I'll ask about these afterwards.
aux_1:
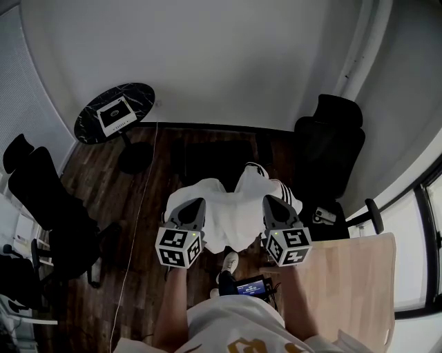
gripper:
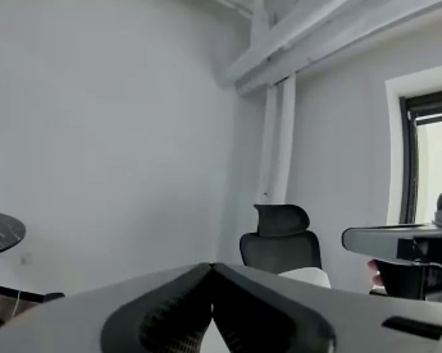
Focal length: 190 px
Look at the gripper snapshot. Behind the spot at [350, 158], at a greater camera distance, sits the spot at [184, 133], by 1.5 feet.
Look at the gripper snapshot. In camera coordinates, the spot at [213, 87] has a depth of 5.4 feet.
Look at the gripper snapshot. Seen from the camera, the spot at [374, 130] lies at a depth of 3.1 feet.
